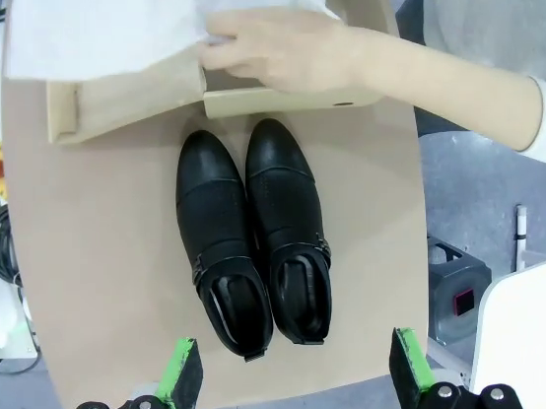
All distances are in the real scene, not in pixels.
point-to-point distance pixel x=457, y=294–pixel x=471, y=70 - 0.965 m
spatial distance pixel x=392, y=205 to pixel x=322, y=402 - 1.238 m
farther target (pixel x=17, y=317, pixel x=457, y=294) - pixel x=457, y=294
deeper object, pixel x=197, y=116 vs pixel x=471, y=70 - pixel x=197, y=116
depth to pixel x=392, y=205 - 0.458 m
